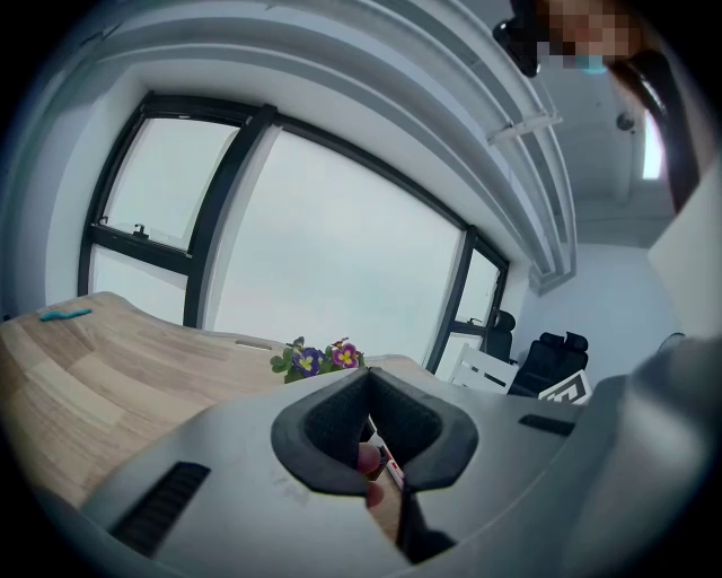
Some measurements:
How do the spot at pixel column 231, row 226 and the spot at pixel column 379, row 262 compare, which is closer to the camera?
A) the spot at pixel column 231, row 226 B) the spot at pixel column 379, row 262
A
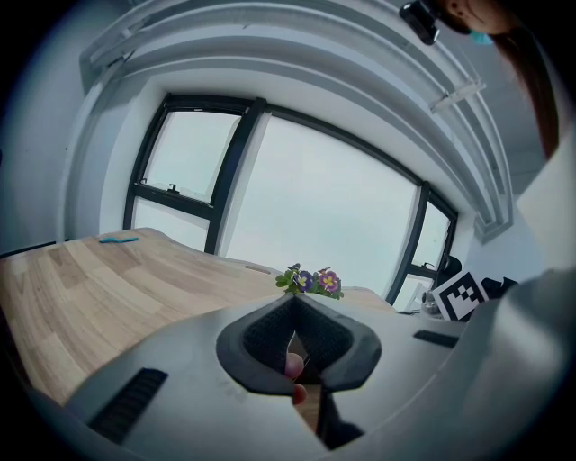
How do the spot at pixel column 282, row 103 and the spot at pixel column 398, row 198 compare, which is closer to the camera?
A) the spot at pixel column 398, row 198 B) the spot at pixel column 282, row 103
B
